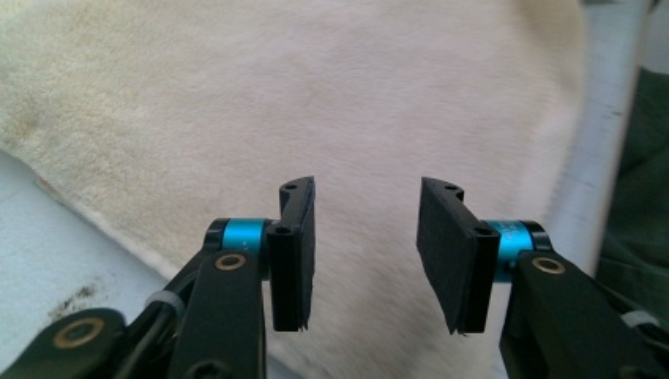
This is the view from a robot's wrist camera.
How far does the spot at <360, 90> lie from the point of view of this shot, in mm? 198 millimeters
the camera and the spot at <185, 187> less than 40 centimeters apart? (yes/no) Yes
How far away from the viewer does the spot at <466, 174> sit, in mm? 168 millimeters
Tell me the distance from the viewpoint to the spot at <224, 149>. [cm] 17.7 centimeters
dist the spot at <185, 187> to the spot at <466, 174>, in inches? 5.4 inches
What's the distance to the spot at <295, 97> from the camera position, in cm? 19.6 centimeters
